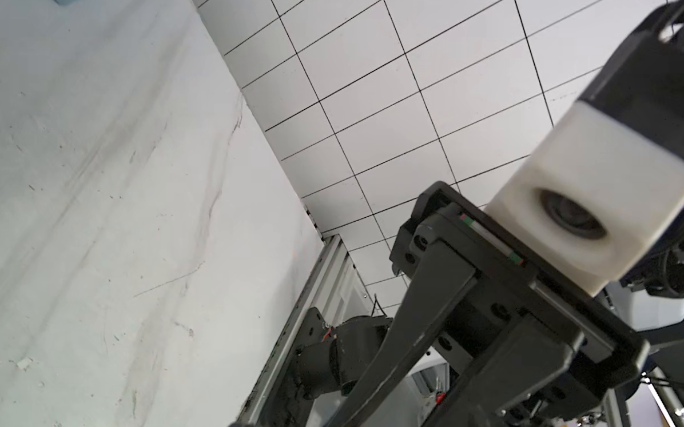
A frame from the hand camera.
Query: What's the distance from my viewpoint to pixel (142, 131)?
A: 236 mm
B: 766 mm
C: 425 mm
Result: C: 425 mm
Query: Need depth of pixel (434, 176) from the camera.
A: 435 mm
B: 686 mm
Result: B: 686 mm
Query: What's the range from the camera to pixel (429, 162)?
A: 1297 mm
B: 353 mm
C: 2487 mm
D: 676 mm
Result: D: 676 mm
Query: For pixel (480, 95) and pixel (473, 360), which is farther from the camera?
A: pixel (473, 360)
B: pixel (480, 95)
Result: B: pixel (480, 95)
Query: How far is pixel (262, 322) located from pixel (227, 246)?
A: 169 mm
B: 273 mm
C: 105 mm
Result: C: 105 mm
Query: i need the depth for pixel (227, 246)
A: 964 mm
B: 492 mm
Result: B: 492 mm
